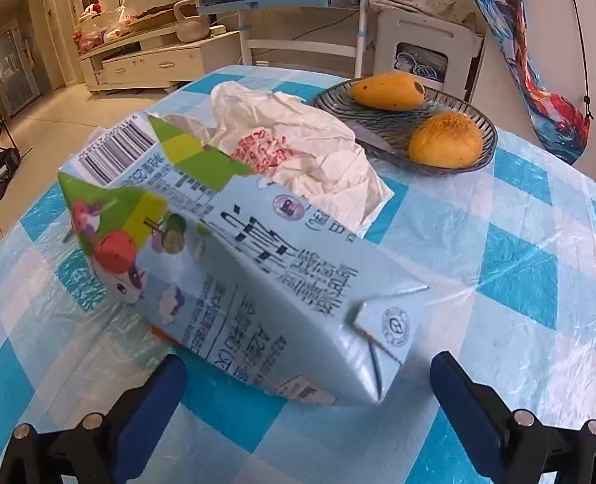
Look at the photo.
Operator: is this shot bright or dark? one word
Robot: Bright
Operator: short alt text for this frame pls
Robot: Gripper approaching a drink carton
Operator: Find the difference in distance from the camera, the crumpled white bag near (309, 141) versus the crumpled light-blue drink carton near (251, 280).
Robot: 5.2 cm
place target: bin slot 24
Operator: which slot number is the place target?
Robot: The place target is bin slot 24.
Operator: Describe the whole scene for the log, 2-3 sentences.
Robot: Two dark gripper fingers reach toward a light-blue printed carton on a table with a blue and white checked plastic cover. Behind it are a crumpled white wrapper with red print and a dark plate holding two orange-yellow items. A low white cabinet and some household items are in the background.
